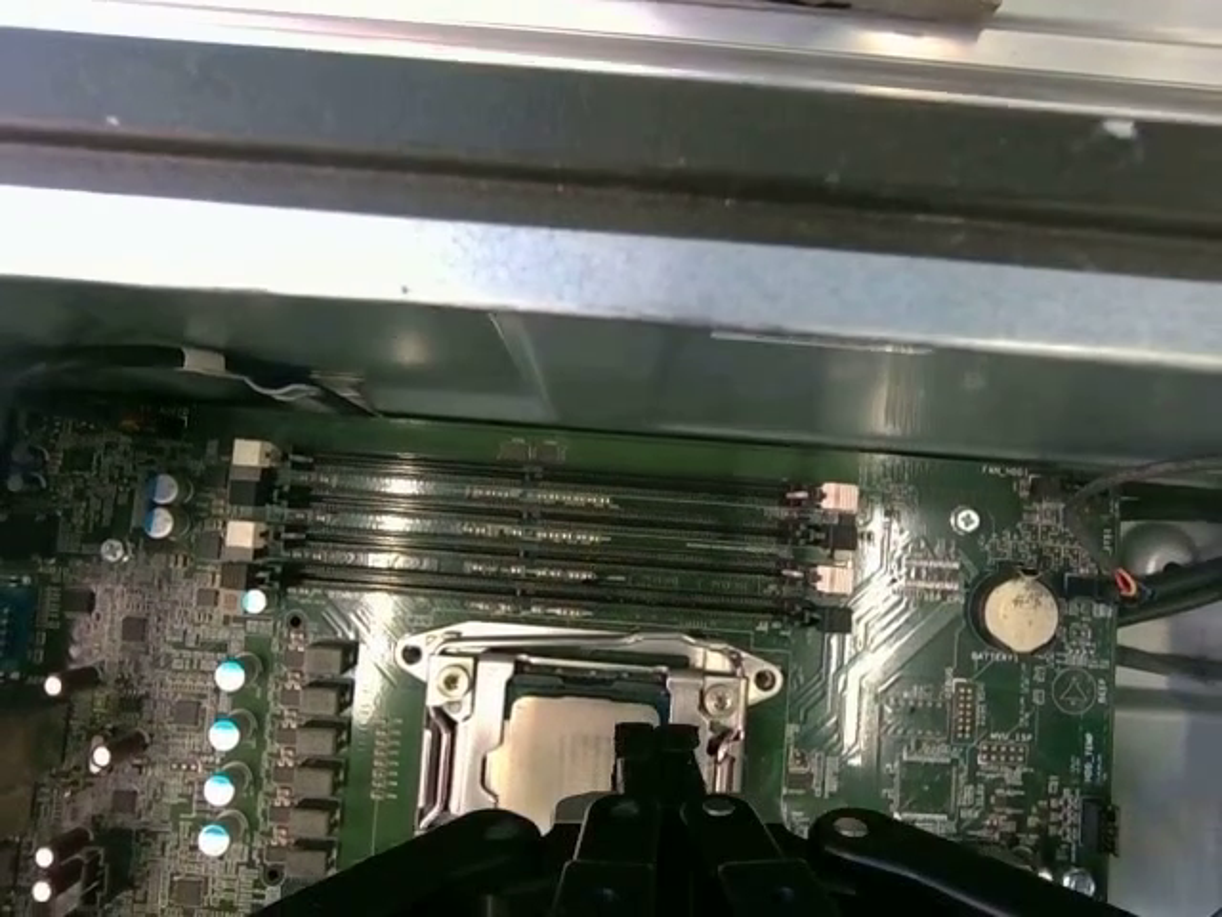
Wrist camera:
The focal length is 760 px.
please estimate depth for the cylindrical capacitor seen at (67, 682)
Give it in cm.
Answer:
19.0
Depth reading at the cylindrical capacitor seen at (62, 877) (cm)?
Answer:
18.7
